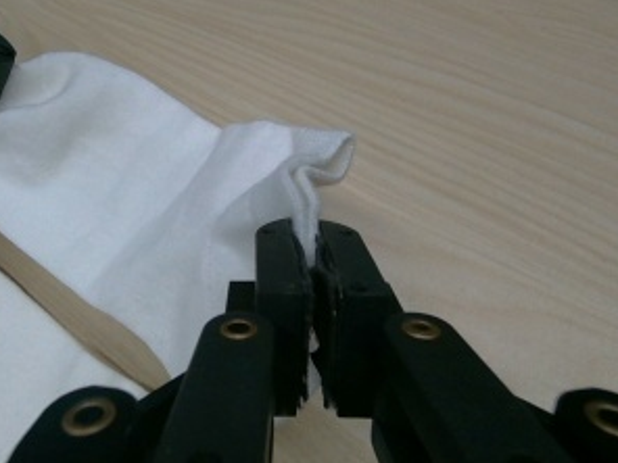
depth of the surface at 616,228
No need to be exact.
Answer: I'd estimate 8 inches.
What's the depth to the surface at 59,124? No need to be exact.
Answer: Approximately 7 inches.
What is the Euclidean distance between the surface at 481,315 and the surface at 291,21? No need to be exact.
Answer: roughly 8 inches
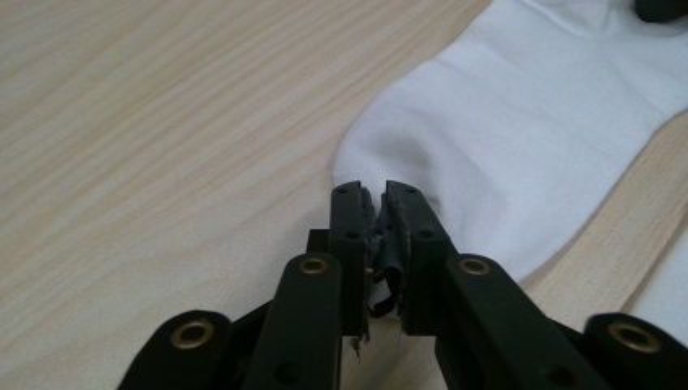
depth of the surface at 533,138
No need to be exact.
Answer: I'd estimate 5 inches.
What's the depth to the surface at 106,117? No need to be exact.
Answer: Approximately 5 inches.
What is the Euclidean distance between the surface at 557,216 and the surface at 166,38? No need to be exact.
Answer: roughly 7 inches
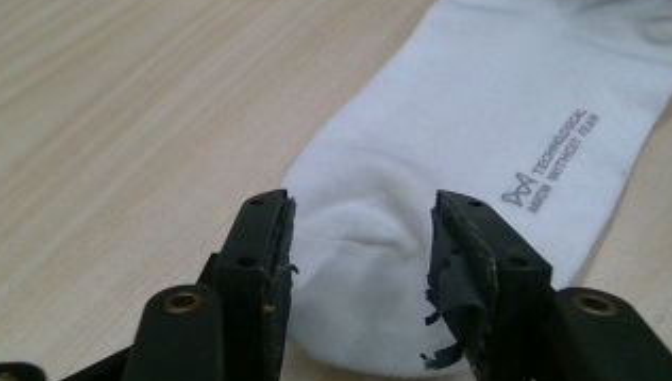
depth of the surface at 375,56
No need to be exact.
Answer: I'd estimate 6 inches.
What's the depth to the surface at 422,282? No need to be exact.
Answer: Approximately 4 inches.
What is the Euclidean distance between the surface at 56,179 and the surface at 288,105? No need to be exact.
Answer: roughly 3 inches
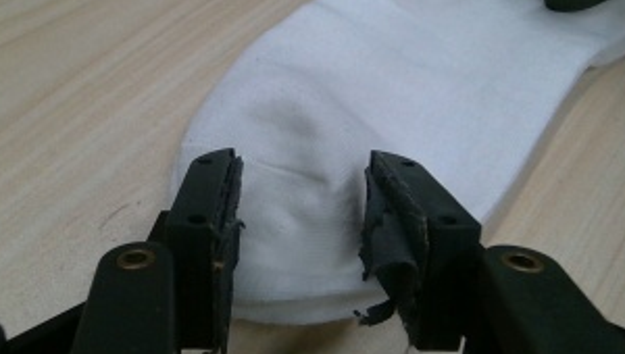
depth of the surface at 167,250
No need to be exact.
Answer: I'd estimate 3 inches.
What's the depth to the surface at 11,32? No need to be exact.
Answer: Approximately 5 inches.
